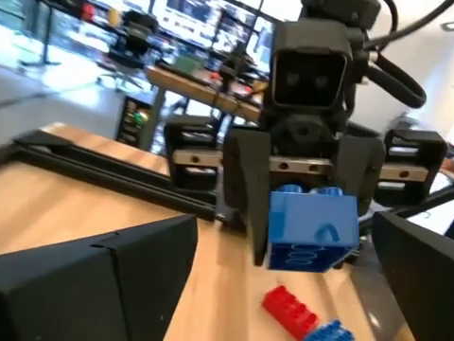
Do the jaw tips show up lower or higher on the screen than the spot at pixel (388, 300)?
higher

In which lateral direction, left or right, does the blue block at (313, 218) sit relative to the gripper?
right

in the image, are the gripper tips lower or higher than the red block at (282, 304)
higher

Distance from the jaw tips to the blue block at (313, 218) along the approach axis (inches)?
0.7 in

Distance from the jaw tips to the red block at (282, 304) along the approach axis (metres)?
0.190 m

